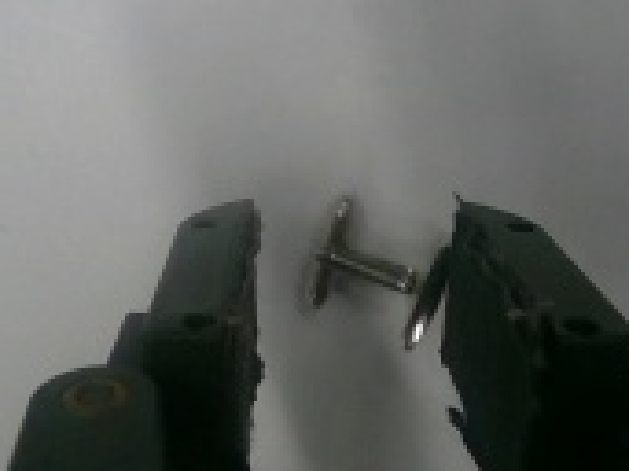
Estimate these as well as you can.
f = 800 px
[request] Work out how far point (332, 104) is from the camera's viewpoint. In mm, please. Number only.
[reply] 121
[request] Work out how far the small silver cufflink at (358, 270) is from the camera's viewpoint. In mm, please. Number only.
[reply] 123
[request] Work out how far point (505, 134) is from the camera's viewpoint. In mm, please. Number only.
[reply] 124
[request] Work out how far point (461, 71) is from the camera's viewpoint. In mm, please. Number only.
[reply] 121
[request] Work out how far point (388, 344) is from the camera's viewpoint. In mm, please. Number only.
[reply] 129
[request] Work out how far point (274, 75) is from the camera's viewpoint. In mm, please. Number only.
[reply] 119
